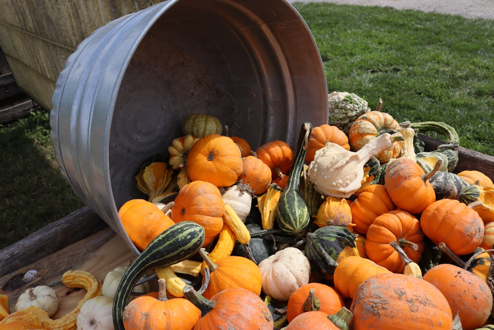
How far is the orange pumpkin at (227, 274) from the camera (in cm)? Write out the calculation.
Endpoints: (202, 279), (262, 279)
Physical span ≈ 9.3 cm
Span in pixels = 262 − 202 = 60 px
Focal length ≈ 400 px
Distance = focal length × physical span / span in pixels = 400 × 9.3 / 60 = 62.0 cm
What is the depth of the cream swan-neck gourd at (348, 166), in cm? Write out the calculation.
Endpoints: (386, 133), (329, 196)
Physical span ≈ 16.7 cm
Span in pixels = √((386 − 329)² + (196 − 133)²) = 85 px
Distance = focal length × physical span / span in pixels = 400 × 16.7 / 85 = 78.6 cm
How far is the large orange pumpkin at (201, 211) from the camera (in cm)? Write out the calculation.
Endpoints: (179, 191), (222, 227)
Physical span ≈ 10.0 cm
Span in pixels = √((222 − 179)² + (227 − 191)²) = 56 px
Distance = focal length × physical span / span in pixels = 400 × 10.0 / 56 = 71.4 cm
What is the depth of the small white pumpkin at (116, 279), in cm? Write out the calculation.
Endpoints: (101, 293), (146, 283)
Physical span ≈ 7.9 cm
Span in pixels = √((146 − 101)² + (293 − 283)²) = 46 px
Distance = focal length × physical span / span in pixels = 400 × 7.9 / 46 = 68.7 cm
